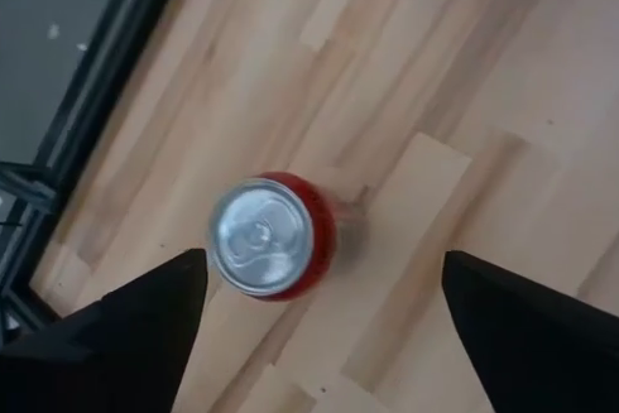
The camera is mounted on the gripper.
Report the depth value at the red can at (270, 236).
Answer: About 0.186 meters from the camera.
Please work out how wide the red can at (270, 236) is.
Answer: roughly 0.061 meters
